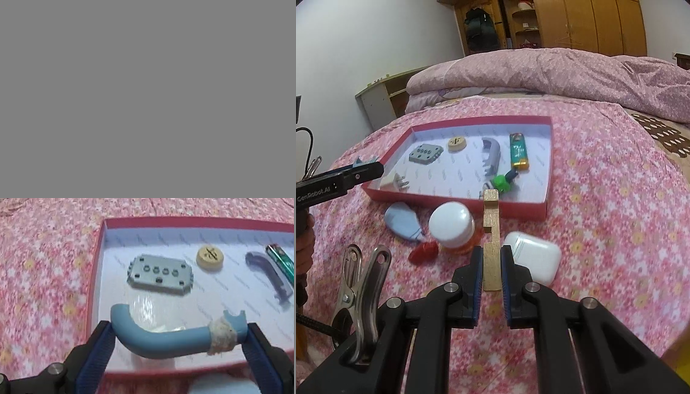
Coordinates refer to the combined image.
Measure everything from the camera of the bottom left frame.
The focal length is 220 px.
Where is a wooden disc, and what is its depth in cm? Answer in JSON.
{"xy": [210, 258], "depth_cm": 24.4}
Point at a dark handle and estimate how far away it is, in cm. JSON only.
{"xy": [270, 274], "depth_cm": 24.9}
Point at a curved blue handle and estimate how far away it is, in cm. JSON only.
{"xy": [164, 338], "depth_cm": 10.2}
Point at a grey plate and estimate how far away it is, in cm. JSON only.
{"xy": [161, 275], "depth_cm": 22.5}
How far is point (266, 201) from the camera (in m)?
0.486
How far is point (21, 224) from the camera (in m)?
0.295
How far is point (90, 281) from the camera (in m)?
0.180
